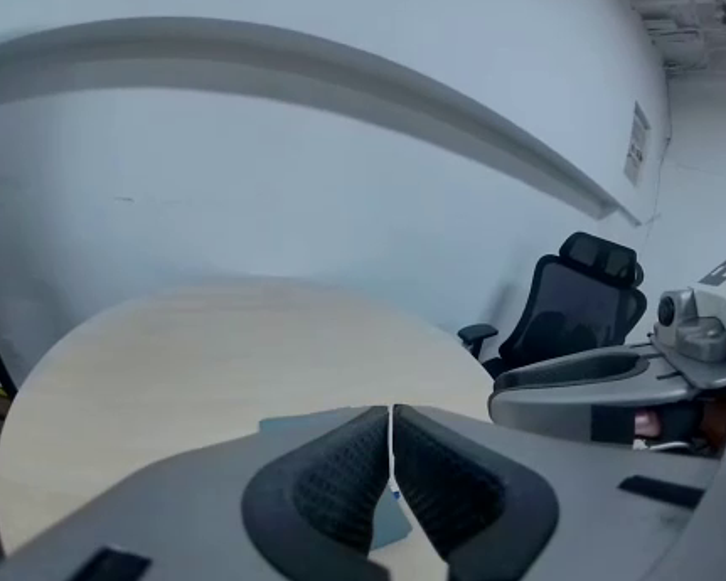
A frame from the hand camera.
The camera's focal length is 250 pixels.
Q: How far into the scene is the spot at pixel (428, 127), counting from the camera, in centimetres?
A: 85.0 centimetres
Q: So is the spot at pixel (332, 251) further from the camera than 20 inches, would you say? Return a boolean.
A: true
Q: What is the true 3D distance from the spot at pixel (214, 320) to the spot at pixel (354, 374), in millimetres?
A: 379 millimetres
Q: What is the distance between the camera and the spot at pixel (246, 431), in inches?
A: 14.3 inches
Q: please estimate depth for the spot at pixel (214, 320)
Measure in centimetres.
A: 60.8 centimetres
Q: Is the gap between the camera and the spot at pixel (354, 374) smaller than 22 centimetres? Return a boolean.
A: false
